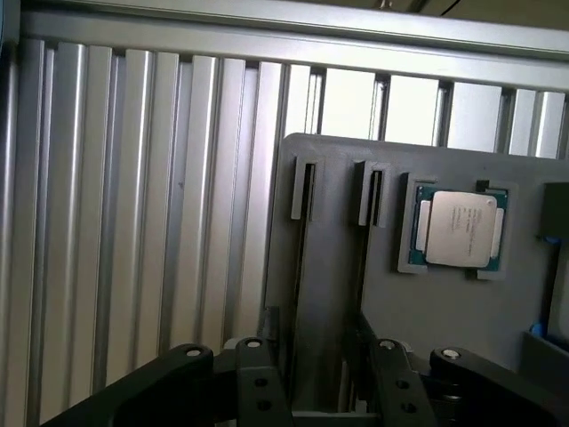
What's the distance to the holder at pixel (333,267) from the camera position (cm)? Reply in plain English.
The camera is separated from the holder at pixel (333,267) by 21.1 cm.
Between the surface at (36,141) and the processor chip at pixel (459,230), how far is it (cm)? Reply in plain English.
Measured in 3D, the distance from the processor chip at pixel (459,230) to the surface at (36,141) is 25.7 cm.
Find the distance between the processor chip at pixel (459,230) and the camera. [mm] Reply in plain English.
The camera sees the processor chip at pixel (459,230) at a depth of 197 mm.
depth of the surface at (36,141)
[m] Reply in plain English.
The surface at (36,141) lies at roughly 0.211 m from the camera.
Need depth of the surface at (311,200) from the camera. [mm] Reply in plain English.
The depth of the surface at (311,200) is 185 mm.
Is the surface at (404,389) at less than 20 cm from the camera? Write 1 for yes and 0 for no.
1
